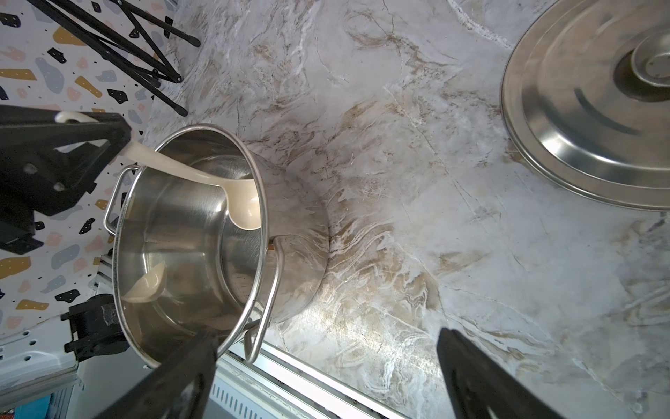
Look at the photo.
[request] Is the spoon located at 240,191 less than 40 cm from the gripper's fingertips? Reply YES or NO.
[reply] YES
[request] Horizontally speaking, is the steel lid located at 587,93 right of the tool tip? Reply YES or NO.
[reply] YES
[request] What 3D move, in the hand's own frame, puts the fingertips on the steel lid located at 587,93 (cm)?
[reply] The gripper should go 28.3 cm right, 7.8 cm up and 22.4 cm forward.
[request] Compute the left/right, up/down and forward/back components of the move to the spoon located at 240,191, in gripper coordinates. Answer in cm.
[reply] The hand-frame displacement from the fingertips to the spoon located at 240,191 is 12.7 cm left, 3.9 cm down and 24.0 cm forward.
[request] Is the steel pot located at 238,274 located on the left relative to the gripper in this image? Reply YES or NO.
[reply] YES
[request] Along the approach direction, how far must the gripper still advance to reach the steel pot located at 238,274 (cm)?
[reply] 27.1 cm ahead.
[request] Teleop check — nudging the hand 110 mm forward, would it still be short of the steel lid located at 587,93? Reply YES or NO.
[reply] YES
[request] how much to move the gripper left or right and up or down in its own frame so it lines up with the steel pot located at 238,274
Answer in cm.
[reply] The sideways and vertical offset from the gripper's axis to the steel pot located at 238,274 is 17.1 cm left and 20.6 cm down.
